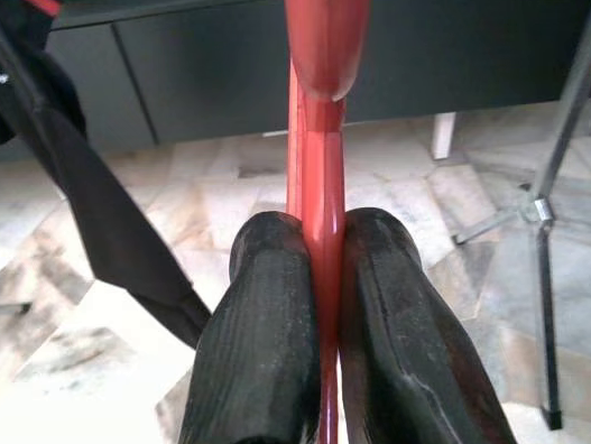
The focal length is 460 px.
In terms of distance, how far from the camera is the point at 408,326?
0.202ft

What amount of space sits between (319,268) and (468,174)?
4.122 feet

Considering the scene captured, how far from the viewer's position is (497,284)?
0.992 meters

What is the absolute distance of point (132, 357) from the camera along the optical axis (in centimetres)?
97.0

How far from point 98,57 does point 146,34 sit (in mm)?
127

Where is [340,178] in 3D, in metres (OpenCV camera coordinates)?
(0.008, -0.008, 0.084)

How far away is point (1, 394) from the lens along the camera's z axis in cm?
94.5

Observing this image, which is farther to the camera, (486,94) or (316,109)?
(486,94)

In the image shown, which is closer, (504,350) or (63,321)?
(504,350)

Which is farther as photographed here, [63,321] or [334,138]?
[63,321]

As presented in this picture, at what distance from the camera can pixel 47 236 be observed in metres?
1.267

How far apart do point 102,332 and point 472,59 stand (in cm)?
101.4

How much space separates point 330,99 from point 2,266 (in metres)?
1.389

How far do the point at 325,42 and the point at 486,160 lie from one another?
1.322m

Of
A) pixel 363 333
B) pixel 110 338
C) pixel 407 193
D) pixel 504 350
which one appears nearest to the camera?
pixel 363 333

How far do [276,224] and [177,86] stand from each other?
40.20 inches

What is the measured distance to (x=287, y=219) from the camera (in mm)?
90

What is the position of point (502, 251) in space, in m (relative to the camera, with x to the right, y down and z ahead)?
(0.471, 0.068, 1.049)

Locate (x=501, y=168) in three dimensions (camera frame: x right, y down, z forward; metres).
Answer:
(0.559, -0.145, 1.242)

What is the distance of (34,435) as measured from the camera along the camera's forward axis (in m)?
0.879

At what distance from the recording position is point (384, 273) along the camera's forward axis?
71 mm

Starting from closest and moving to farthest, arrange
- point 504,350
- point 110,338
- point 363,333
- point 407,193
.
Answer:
point 363,333 < point 504,350 < point 110,338 < point 407,193

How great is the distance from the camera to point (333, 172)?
8.3 centimetres
